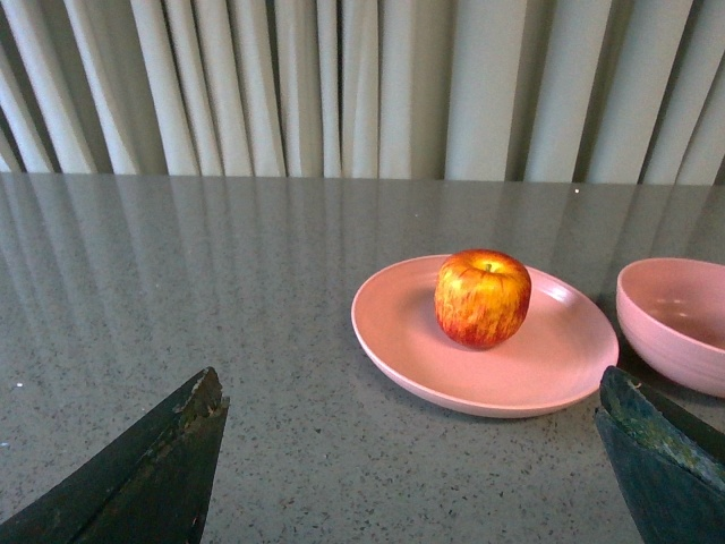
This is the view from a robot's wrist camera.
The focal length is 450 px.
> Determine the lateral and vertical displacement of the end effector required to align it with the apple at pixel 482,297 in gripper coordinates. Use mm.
Shift 73 millimeters to the right and 95 millimeters down.
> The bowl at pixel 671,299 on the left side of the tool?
No.
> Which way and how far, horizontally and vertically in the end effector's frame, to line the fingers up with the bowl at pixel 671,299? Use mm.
Aligning the claw with the bowl at pixel 671,299 in the tool frame takes 246 millimeters to the right and 130 millimeters down.
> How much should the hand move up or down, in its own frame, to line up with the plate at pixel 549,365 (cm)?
You'd move 14.8 centimeters down.
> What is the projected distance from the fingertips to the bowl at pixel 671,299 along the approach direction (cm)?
Something like 23.2 centimeters.
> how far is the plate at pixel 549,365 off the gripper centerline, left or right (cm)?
It's 12.8 centimeters to the right.
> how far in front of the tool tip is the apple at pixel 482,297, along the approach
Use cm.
Still 18.1 centimeters.
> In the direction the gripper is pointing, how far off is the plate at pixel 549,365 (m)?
0.174 meters or so.
